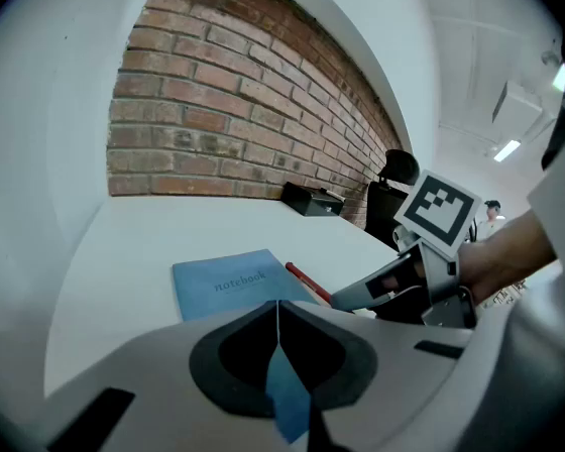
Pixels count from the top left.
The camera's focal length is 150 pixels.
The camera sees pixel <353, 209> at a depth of 44.1 inches.
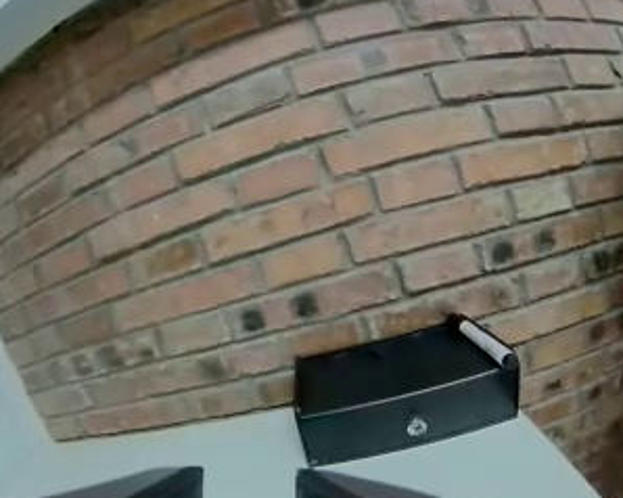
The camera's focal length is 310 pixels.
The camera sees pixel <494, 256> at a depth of 17.3 inches.
